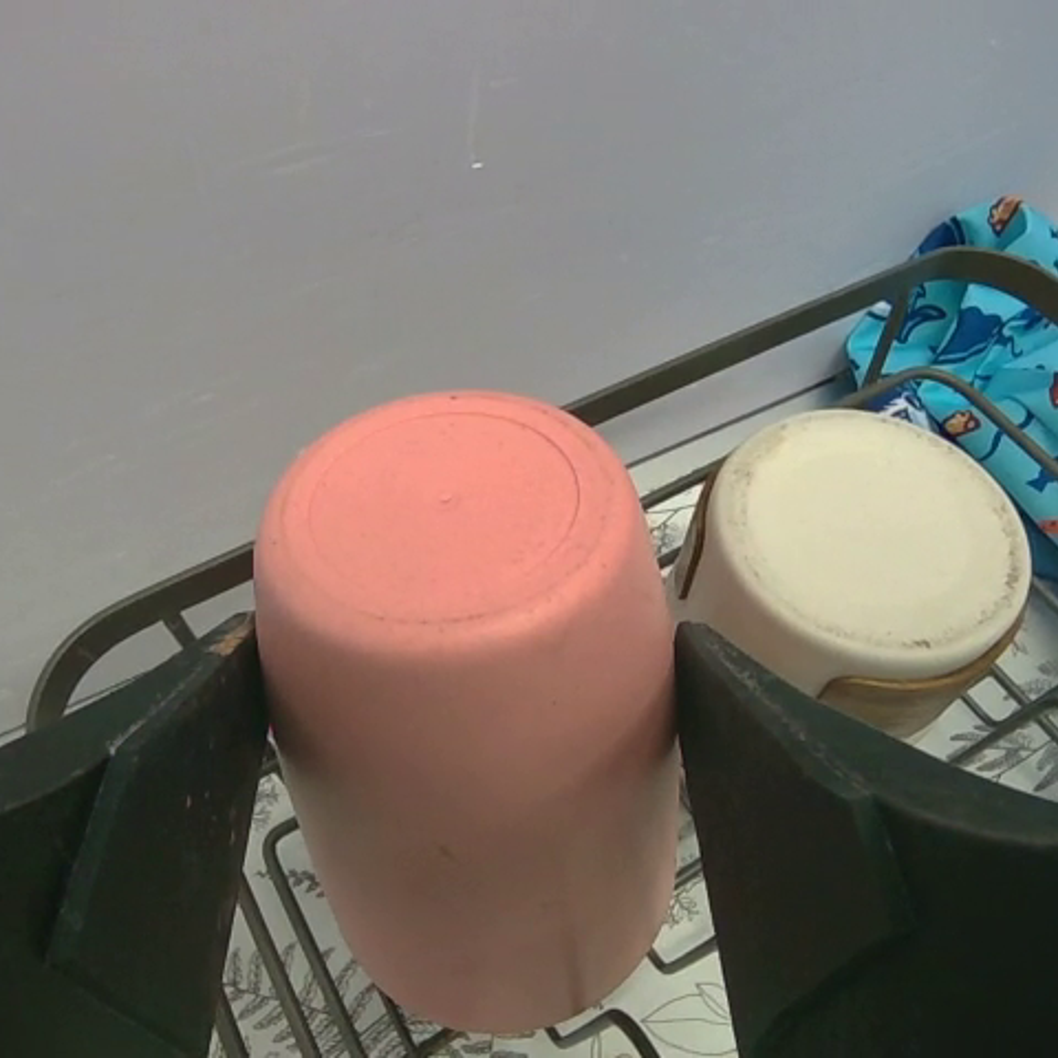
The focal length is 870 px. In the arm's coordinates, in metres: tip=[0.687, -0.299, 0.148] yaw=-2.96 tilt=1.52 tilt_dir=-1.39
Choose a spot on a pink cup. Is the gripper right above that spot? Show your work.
Pink cup: pixel (466, 629)
Where the gripper would land: (472, 641)
Error right in the image ≈ -0.002 m
Error up in the image ≈ -0.023 m
Image right, in the arm's axes = (cos(yaw), sin(yaw)) = (cos(-2.96), sin(-2.96)) = (-0.984, -0.181)
Image up, in the arm's axes = (-sin(yaw), cos(yaw)) = (0.181, -0.984)
Move = error right × image right + error up × image up = -0.002 × (-0.984, -0.181) + (-0.023) × (0.181, -0.984) = (-0.002, 0.023) m
Goal = tip + move = (0.687, -0.299) + (-0.002, 0.023) = (0.685, -0.276) m
Distance to move = √((-0.002)² + 0.023²) = 0.023 m
Lined up (within 0.02 m)? 0.023 ≥ 0.02, so no
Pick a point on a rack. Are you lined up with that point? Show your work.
Rack: pixel (168, 600)
Where the gripper would land: (472, 641)
Error right in the image ≈ -0.055 m
Error up in the image ≈ 0.010 m
Image right, in the arm's axes = (cos(yaw), sin(yaw)) = (cos(-2.96), sin(-2.96)) = (-0.984, -0.181)
Image up, in the arm's axes = (-sin(yaw), cos(yaw)) = (0.181, -0.984)
Move = error right × image right + error up × image up = -0.055 × (-0.984, -0.181) + 0.010 × (0.181, -0.984) = (0.056, 0.000) m
Goal = tip + move = (0.687, -0.299) + (0.056, 0.000) = (0.743, -0.299) m
Distance to move = √(0.056² + 0.000²) = 0.056 m
Lined up (within 0.02 m)? 0.056 ≥ 0.02, so no
